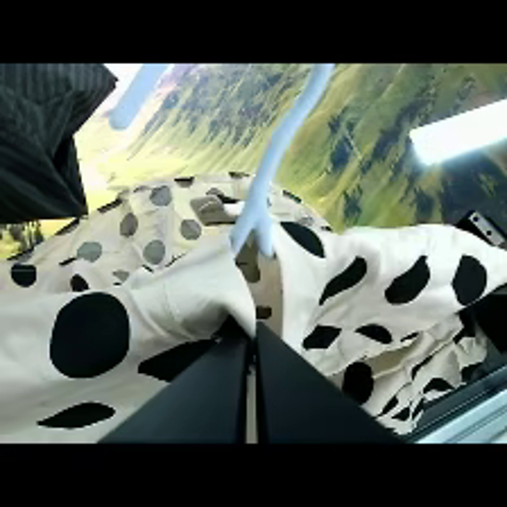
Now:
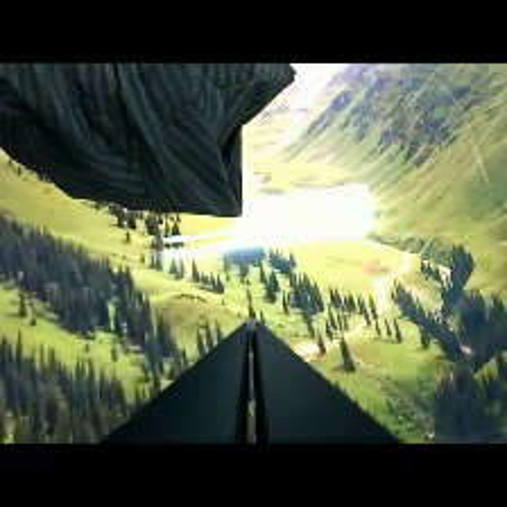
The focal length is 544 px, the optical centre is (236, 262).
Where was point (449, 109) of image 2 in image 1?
[266, 94]
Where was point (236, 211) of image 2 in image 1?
[80, 210]
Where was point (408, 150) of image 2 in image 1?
[235, 134]
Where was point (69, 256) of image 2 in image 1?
out of view
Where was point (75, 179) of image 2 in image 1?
out of view
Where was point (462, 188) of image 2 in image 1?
[285, 160]
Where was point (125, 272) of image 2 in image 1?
out of view
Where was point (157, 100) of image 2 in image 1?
out of view
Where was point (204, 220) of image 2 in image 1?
[56, 222]
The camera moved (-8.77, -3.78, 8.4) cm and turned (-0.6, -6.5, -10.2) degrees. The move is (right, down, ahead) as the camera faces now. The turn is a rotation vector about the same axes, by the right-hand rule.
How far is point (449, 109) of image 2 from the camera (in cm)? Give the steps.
Same point in image 1: (266, 94)
Lens distortion: small
Without the rotation = (266, 94) rotated by (0.6, 6.5, 10.2) degrees = (359, 99)
Disparity in x = 359 − 449 = -90 px
Pixels from centre = 359 − 236 = 123 px
Depth = (focal length × move right − pixels from centre × move ahead) ÷ disparity = (544 × (-8.77) − 123 × 8.4) ÷ (-90) = (-4770.88 − 1033.2) ÷ (-90) = -5804.08 ÷ (-90) = 64.5 cm
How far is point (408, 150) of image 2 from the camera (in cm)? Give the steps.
Same point in image 1: (235, 134)
Lens distortion: small
Without the rotation = (235, 134) rotated by (0.6, 6.5, 10.2) degrees = (320, 134)
Disparity in x = 320 − 408 = -88 px
Pixels from centre = 320 − 236 = 84 px
Depth = (focal length × move right − pixels from centre × move ahead) ÷ disparity = (544 × (-8.77) − 84 × 8.4) ÷ (-88) = (-4770.88 − 705.6) ÷ (-88) = -5476.48 ÷ (-88) = 62.2 cm
